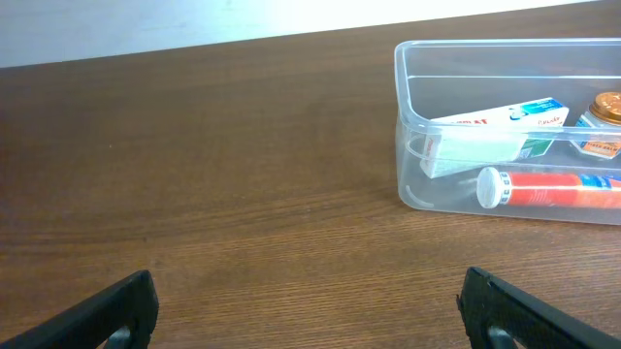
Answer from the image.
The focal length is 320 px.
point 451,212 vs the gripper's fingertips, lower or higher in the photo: Higher
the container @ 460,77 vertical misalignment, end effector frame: 2.4 centimetres up
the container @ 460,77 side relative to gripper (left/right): Right
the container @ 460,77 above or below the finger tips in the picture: Above
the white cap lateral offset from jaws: 14.5 centimetres right
